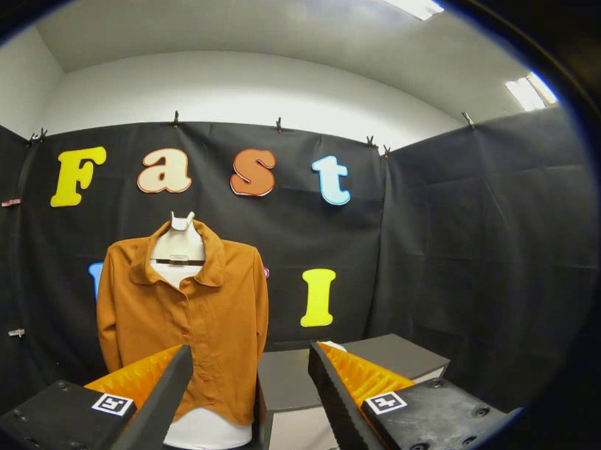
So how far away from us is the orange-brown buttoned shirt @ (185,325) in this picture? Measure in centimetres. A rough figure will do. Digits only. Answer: 47
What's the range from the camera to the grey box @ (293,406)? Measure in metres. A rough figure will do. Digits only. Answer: 0.36
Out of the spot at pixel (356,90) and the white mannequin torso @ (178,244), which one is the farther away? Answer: spot at pixel (356,90)
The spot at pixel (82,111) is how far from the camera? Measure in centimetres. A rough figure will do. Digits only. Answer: 82
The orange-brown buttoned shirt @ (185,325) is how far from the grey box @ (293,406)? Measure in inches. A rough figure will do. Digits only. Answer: 13
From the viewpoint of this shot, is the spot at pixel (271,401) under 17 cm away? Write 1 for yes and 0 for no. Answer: 0
